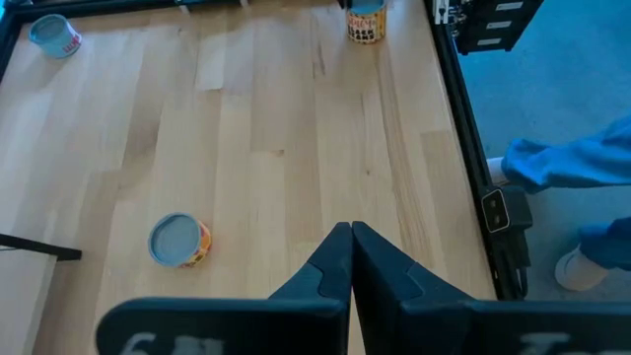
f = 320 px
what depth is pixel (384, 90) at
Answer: Approximately 46.7 centimeters.
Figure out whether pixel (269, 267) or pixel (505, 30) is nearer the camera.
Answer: It looks like pixel (269, 267) is nearer.
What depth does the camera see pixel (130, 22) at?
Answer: Looks like 55.9 centimeters.
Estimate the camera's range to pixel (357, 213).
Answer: Roughly 40.3 centimeters from the viewpoint.
